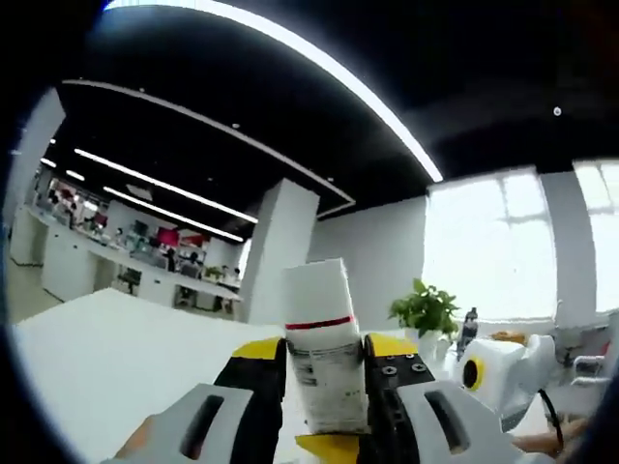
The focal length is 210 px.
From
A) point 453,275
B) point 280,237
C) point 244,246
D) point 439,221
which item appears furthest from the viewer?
point 244,246

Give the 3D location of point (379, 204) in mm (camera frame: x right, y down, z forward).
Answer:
(1009, -676, 3308)

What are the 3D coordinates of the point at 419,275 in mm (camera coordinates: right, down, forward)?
(1290, 393, 2419)

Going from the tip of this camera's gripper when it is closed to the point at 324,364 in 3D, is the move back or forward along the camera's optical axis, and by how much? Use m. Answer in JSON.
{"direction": "back", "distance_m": 0.027}

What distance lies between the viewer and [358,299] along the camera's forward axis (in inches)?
120.78

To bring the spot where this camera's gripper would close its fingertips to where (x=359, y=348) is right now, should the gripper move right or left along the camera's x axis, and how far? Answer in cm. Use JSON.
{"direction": "right", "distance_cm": 2.4}

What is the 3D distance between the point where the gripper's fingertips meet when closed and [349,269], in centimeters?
334.9

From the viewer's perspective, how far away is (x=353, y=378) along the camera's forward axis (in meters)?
0.095

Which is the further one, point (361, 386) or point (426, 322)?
point (426, 322)

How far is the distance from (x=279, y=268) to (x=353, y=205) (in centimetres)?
181.4

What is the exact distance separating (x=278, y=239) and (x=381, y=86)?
93.07 inches

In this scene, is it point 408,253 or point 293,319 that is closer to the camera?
point 293,319

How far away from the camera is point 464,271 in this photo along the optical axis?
1.955 metres

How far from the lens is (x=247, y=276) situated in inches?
115.12

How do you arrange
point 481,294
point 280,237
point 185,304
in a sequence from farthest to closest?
point 185,304 > point 280,237 > point 481,294

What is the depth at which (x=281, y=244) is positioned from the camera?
295.8cm

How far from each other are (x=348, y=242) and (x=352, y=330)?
357.1 cm

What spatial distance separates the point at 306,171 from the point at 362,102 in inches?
59.71

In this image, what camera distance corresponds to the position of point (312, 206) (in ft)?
11.140

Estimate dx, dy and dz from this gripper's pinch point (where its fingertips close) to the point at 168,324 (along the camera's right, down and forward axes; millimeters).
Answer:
(-506, 218, 391)

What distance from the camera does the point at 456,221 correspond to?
219.2cm

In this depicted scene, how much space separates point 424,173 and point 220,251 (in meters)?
4.885

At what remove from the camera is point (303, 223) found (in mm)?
3237

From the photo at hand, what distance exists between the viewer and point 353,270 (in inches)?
131.38

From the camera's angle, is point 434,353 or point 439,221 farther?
point 439,221

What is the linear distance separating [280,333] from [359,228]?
286.3 centimetres

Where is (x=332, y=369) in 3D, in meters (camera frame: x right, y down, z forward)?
(0.007, 0.067, 0.096)
